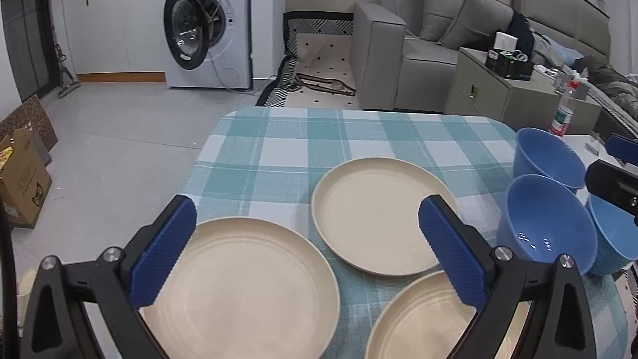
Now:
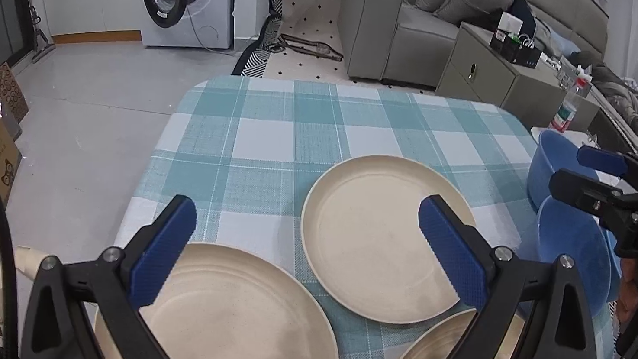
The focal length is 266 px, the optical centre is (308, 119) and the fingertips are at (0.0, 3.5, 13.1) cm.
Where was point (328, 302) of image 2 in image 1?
[334, 264]
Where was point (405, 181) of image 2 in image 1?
[397, 177]
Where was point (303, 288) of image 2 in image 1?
[316, 252]
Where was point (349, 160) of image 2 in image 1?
[349, 162]
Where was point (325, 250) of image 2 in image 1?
[332, 226]
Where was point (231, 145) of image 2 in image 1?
[258, 156]
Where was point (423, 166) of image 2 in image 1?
[414, 165]
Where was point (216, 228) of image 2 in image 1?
[247, 213]
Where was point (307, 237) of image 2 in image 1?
[318, 217]
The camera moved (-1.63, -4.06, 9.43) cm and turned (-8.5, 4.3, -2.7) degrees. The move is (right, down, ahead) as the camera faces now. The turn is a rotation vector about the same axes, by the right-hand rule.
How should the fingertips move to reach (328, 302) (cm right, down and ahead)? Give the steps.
Match in image 1: (334, 264)
Lens distortion: too large to triangulate
Estimated depth ≈ 19.5 cm
Right of the camera ≈ 1.8 cm
Down from the camera ≈ 16.3 cm
From the fingertips = (right, down, depth) - fingertips = (1.8, 16.3, 19.5) - (0.0, 3.5, 13.1) = (1.8, 12.8, 6.4) cm
Would the fingertips close on that exact spot? no
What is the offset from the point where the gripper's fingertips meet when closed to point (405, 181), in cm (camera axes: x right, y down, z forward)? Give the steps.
Match in image 1: (397, 177)
Lens distortion: small
With the camera's turn undone = (397, 177) rotated by (8.5, -4.3, 2.7) degrees = (372, 139)
Disparity in y = 139 - 181 = -42 px
Pixels from centre = 139 - 119 = 20 px
Depth = (focal length × move down - pixels from centre × move ahead) / disparity = (266 × (-4.06) - 20 × 9.43) / (-42) = (-1079.96 - 188.6) / (-42) = -1268.56 / (-42) = 30.2 cm
Right of the camera ≈ 11.9 cm
Down from the camera ≈ 7.5 cm
From the fingertips = (right, down, depth) - fingertips = (11.9, 7.5, 30.2) - (0.0, 3.5, 13.1) = (11.9, 4.0, 17.1) cm
Would the fingertips close on that exact spot? no
